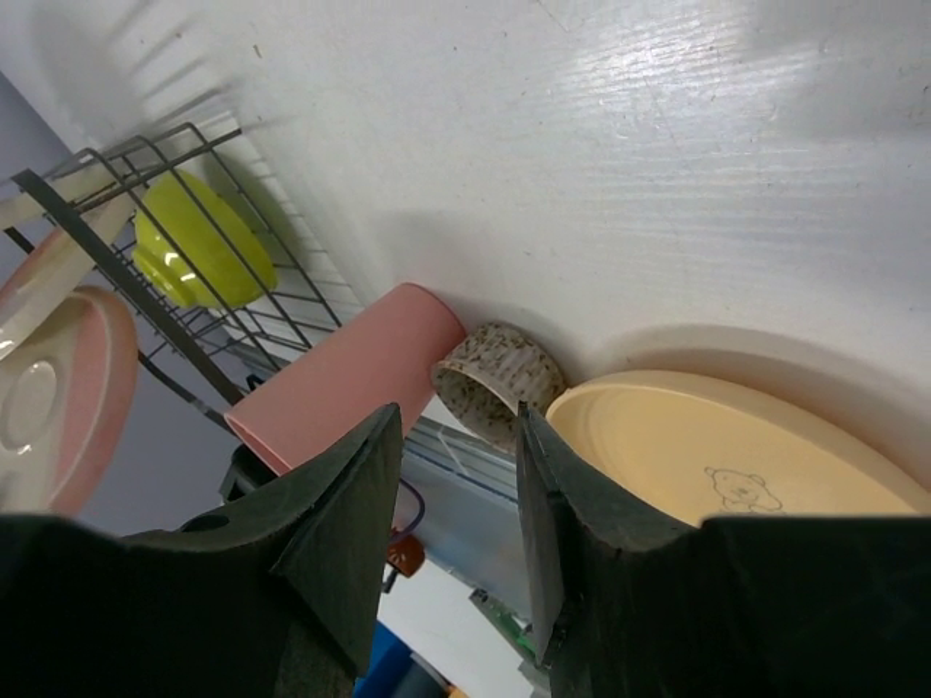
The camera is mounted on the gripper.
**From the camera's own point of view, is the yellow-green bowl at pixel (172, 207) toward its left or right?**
left

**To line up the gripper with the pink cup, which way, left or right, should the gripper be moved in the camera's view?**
left

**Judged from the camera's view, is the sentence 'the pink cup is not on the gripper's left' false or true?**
false

